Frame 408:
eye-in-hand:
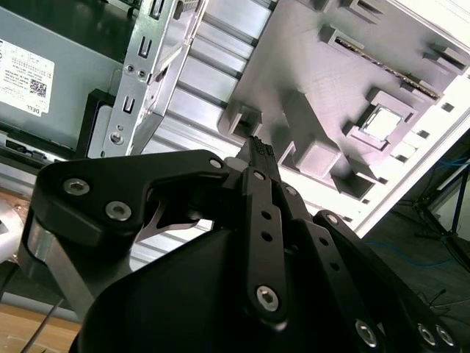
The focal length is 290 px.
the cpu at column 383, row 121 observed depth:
344 mm
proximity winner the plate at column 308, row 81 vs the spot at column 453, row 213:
The plate at column 308, row 81
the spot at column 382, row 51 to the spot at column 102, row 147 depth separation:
113 mm
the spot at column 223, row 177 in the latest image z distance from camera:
116 mm
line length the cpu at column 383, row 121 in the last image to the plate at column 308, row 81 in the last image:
102 mm
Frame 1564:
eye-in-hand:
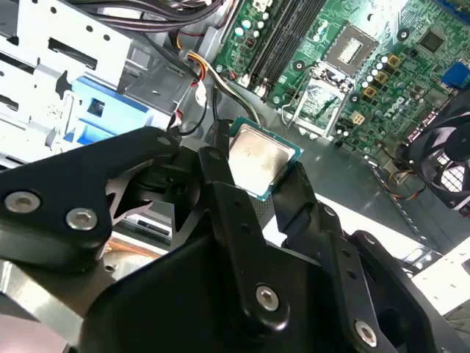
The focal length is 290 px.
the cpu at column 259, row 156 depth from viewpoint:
151 mm
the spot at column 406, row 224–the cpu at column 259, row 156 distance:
200 mm
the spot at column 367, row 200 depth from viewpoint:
268 mm
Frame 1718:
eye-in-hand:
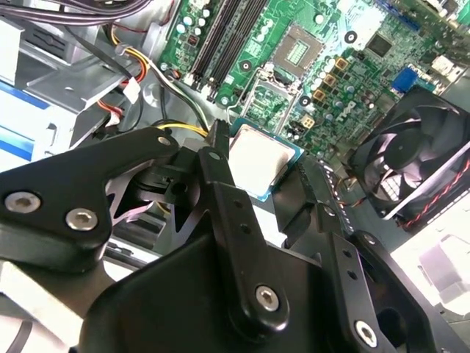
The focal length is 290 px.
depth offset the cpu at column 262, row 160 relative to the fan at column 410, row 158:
-79 mm
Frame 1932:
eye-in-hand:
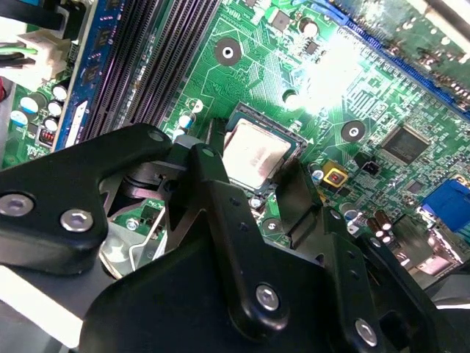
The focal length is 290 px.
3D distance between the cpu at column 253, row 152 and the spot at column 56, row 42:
98 mm
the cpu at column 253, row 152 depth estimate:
150 mm
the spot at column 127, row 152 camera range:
91 mm
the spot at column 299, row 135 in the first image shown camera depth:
263 mm
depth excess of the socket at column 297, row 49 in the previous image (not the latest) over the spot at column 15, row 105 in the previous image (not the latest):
120 mm
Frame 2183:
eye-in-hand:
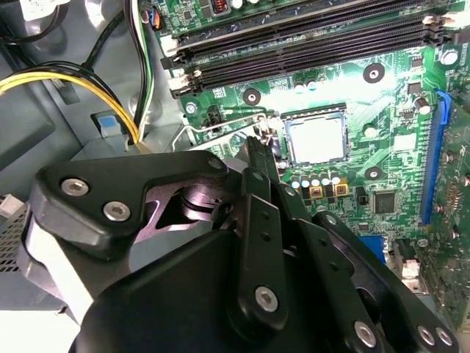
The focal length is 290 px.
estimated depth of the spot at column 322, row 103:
188 mm
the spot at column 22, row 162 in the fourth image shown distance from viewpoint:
160 mm
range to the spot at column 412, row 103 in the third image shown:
252 mm
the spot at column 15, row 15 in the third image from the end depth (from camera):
188 mm
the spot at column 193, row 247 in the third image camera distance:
74 mm
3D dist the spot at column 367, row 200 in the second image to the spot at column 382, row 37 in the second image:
167 mm
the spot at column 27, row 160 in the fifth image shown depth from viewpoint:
206 mm
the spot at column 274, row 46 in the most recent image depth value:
170 mm
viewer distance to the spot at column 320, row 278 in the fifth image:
79 mm
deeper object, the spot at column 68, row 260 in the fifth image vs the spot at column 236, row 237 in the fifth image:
The spot at column 236, row 237 in the fifth image
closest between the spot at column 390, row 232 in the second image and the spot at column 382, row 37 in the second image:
The spot at column 390, row 232 in the second image
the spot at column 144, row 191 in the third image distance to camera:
104 mm
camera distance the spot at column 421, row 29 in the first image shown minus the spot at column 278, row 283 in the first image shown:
230 mm
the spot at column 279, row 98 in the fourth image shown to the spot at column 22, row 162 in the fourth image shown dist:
144 mm
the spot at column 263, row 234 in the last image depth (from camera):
87 mm
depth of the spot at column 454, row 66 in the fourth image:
78 mm
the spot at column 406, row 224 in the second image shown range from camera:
271 mm
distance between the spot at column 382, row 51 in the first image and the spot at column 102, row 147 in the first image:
300 mm
